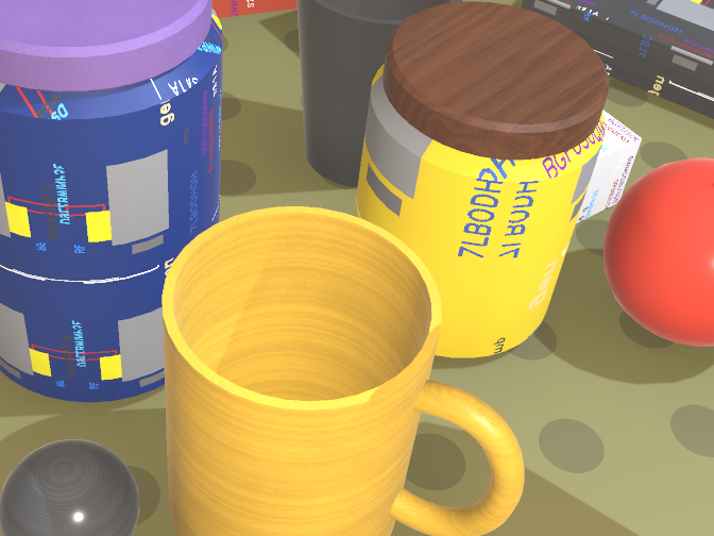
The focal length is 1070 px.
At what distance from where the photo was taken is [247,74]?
554 mm

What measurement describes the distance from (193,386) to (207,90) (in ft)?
0.309

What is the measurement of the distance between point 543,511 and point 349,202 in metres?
0.174

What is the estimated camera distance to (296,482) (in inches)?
11.94

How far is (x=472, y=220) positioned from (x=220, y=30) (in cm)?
10.7

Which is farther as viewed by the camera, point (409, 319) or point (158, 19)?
point (409, 319)

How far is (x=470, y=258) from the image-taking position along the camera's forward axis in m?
0.385

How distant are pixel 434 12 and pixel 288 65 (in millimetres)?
183

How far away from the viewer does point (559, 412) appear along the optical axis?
16.39 inches

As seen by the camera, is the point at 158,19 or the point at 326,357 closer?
the point at 158,19

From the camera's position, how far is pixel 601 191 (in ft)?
1.616

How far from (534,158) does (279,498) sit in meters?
0.142

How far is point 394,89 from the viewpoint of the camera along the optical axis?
1.204ft

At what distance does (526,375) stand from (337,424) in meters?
0.159

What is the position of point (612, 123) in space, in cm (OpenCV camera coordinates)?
(11.7, -6.6, 48.9)

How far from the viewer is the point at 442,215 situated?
37.4cm

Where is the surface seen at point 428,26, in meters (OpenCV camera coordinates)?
(0.026, -0.087, 0.386)

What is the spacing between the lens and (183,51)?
0.313 m

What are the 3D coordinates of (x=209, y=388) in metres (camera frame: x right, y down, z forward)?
(-0.039, 0.032, 0.286)

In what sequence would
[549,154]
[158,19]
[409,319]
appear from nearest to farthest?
[158,19], [409,319], [549,154]

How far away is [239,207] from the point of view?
1.579ft

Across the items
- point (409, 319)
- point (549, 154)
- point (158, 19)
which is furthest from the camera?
point (549, 154)

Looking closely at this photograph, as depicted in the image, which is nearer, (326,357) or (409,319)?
(409,319)
